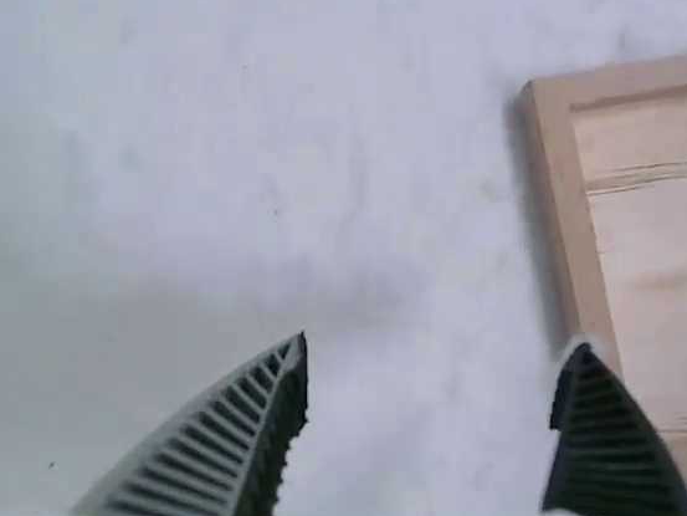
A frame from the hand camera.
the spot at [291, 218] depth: 0.155 m
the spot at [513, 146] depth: 0.160 m
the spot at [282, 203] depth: 0.155 m
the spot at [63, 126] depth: 0.150 m
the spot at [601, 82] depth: 0.155 m
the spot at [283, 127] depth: 0.155 m
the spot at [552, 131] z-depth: 0.154 m
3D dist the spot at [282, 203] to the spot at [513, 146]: 0.067 m
